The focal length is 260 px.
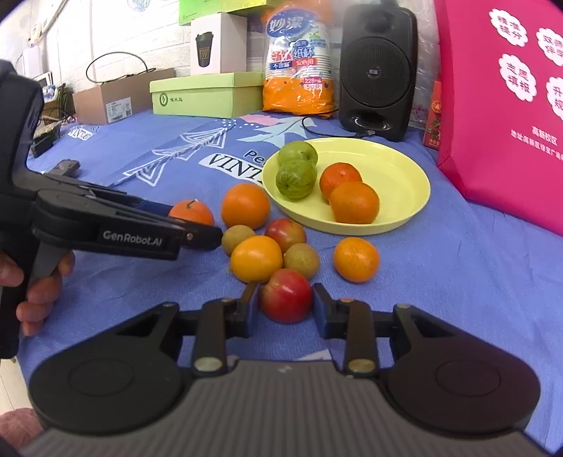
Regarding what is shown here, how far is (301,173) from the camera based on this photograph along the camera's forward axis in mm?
250

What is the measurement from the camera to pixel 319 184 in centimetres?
25.7

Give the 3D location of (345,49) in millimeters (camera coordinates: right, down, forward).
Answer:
(99, -286, 349)

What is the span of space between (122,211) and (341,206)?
0.533 ft

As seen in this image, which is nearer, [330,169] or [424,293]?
[424,293]

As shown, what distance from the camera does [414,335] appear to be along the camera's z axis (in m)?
0.066

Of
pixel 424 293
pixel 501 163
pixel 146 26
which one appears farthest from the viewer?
pixel 146 26

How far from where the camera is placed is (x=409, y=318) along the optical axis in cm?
7.7

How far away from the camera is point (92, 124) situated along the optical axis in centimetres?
59.3

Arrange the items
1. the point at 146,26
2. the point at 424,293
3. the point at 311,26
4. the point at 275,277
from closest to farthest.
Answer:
the point at 275,277, the point at 424,293, the point at 311,26, the point at 146,26

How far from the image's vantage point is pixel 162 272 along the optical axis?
18.4 centimetres

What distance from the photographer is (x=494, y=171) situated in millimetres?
229

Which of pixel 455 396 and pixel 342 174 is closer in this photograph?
pixel 455 396

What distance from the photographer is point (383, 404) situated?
0.042 m

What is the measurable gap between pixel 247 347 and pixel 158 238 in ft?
0.257

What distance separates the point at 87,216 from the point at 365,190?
0.641 feet

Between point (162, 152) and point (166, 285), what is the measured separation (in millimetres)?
266

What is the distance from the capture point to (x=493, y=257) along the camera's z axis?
7.44 inches

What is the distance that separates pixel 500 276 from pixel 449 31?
0.308 meters

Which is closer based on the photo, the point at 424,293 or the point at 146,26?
the point at 424,293

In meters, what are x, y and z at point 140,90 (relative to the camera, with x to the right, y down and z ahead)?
(-0.410, -0.385, 0.596)

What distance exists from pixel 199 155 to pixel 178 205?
162 mm

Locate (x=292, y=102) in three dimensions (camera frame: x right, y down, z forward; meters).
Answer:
(0.016, -0.235, 0.463)
